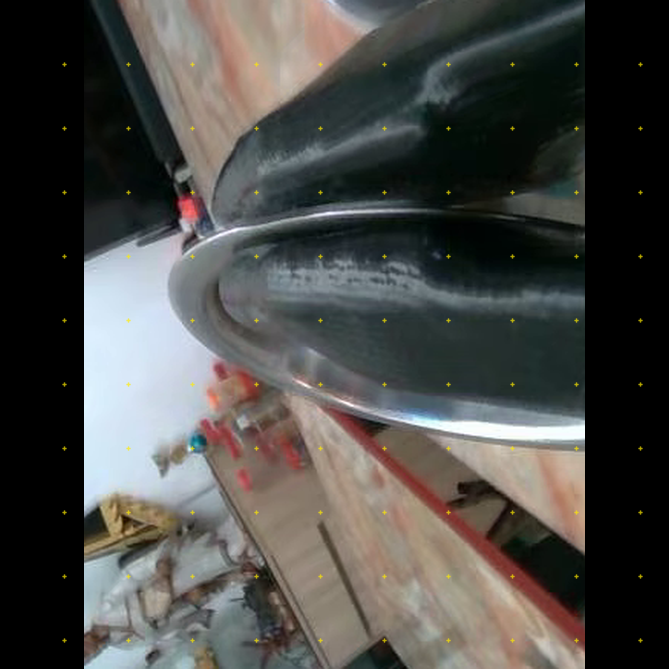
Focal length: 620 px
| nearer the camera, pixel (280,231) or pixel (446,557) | Pixel (280,231) |
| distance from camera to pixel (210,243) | 9.7 cm |
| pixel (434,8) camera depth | 6.9 cm |
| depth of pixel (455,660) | 102.7 cm |
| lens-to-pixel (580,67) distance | 6.3 cm |
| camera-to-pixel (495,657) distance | 81.3 cm |
